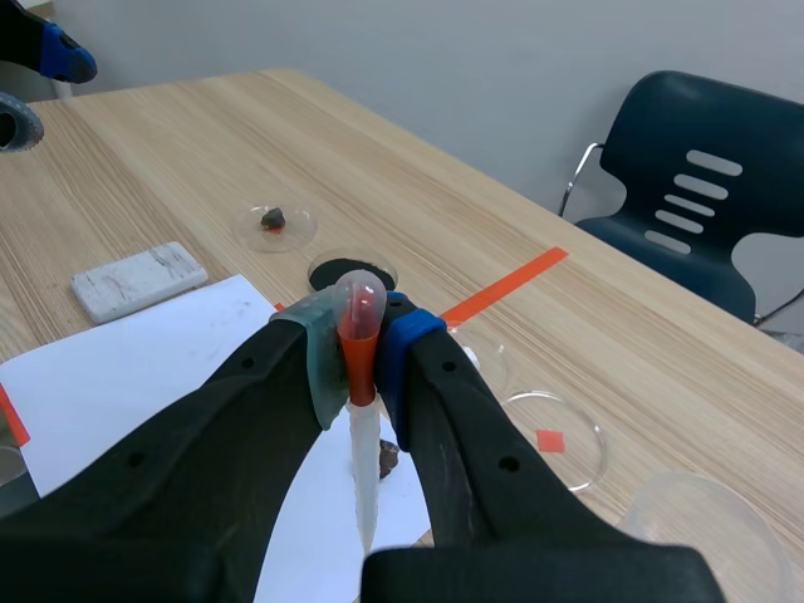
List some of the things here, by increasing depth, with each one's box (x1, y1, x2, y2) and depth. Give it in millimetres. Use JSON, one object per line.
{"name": "clear plastic cup", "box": [619, 472, 795, 603], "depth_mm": 339}
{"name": "dark rock", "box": [379, 440, 399, 480], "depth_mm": 348}
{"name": "white paper sheet", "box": [0, 276, 430, 603], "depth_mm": 364}
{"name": "clear petri dish", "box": [503, 391, 608, 494], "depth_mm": 398}
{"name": "clear petri dish", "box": [447, 322, 513, 399], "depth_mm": 451}
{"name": "clear petri dish", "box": [308, 247, 398, 290], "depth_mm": 511}
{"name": "dark rock", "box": [260, 207, 286, 231], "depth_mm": 544}
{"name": "clear petri dish", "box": [235, 201, 318, 253], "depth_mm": 564}
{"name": "dark green chair", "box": [559, 72, 804, 325], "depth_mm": 1051}

